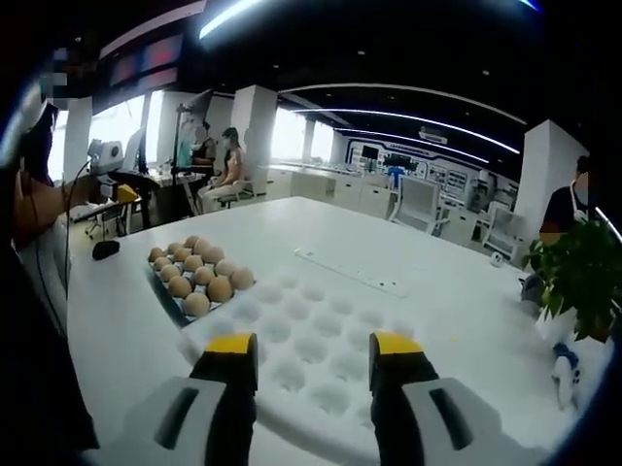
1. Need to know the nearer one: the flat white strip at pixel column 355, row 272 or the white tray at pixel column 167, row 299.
The white tray.
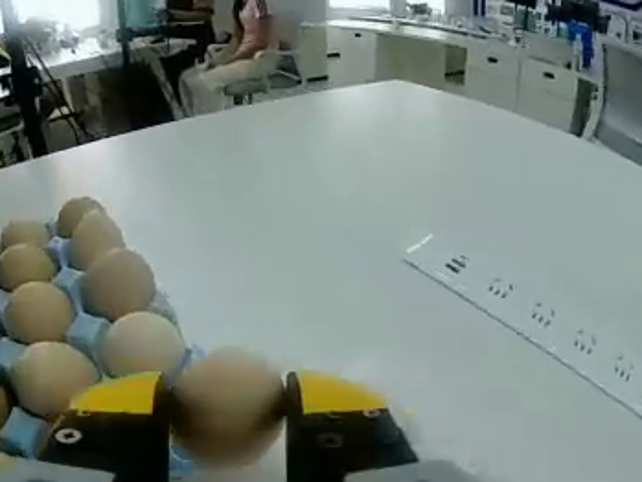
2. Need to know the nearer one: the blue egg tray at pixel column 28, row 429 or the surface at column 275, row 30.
The blue egg tray at pixel column 28, row 429.
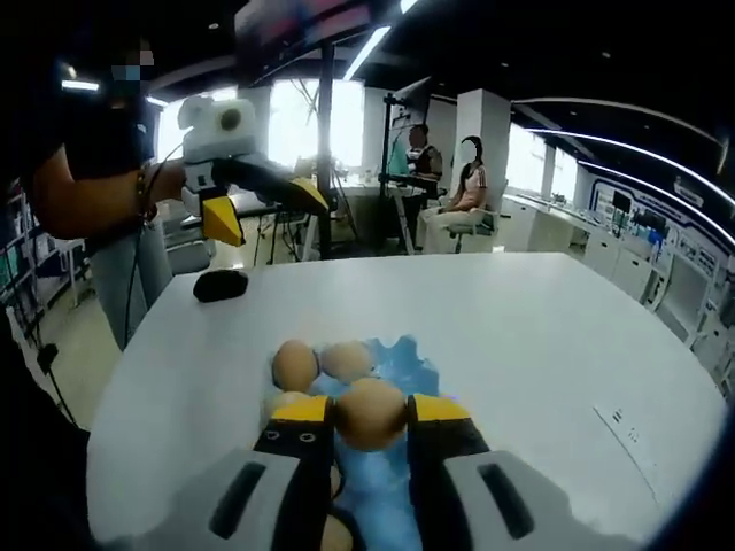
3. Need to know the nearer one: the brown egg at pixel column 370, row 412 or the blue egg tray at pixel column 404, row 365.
The brown egg.
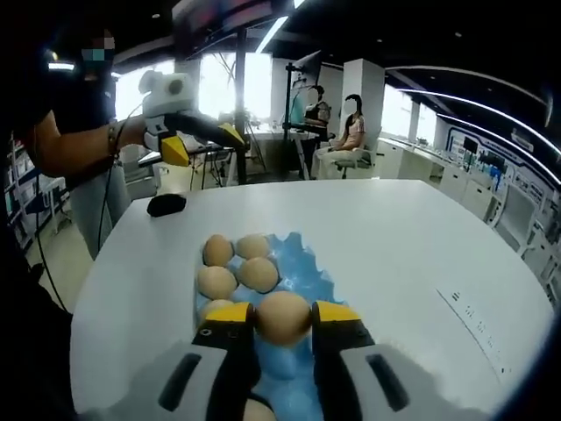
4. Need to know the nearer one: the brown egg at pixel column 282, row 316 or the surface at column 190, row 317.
The brown egg at pixel column 282, row 316.
